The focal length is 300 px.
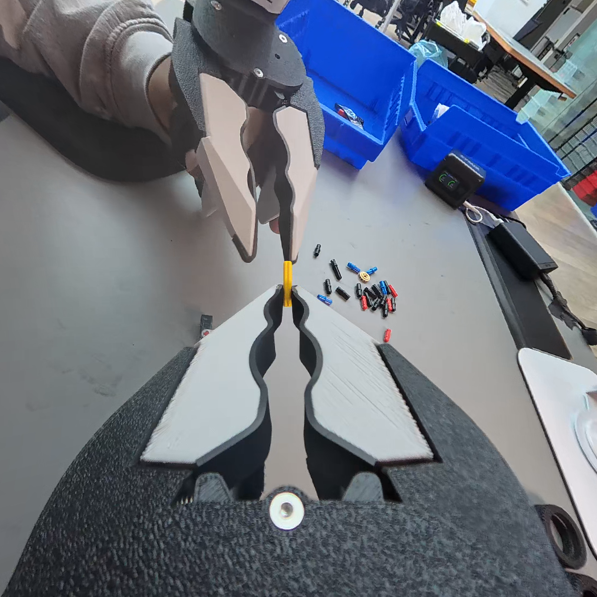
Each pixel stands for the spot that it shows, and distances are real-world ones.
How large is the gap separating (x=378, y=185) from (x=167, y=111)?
0.327 metres

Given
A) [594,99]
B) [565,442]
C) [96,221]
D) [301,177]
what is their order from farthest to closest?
[594,99], [565,442], [96,221], [301,177]

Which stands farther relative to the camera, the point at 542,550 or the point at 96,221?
the point at 96,221

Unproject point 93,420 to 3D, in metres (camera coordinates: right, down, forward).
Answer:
(-0.119, 0.071, 0.164)

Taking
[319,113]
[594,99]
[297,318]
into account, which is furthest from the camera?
[594,99]

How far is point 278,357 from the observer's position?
0.237 metres

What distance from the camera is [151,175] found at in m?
0.285

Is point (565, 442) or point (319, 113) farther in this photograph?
point (565, 442)

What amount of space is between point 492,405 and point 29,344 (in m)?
0.393

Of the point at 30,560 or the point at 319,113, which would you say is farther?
the point at 319,113

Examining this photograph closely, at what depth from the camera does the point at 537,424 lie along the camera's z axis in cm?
31.8

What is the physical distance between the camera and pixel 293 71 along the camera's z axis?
20.1cm

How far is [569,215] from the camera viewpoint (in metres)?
3.569

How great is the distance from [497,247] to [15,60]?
2.133ft

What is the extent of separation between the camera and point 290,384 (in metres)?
0.228

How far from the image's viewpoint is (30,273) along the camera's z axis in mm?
196

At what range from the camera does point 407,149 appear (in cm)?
58.4

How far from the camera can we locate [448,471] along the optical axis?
60 millimetres

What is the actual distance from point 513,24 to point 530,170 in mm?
4259

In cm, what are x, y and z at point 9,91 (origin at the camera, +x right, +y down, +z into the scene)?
(-25.0, -17.7, 26.4)

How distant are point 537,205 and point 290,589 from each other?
413.9cm

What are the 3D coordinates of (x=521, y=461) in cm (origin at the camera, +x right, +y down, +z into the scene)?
(21.0, 15.6, 27.9)

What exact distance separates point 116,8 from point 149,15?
0.93 inches
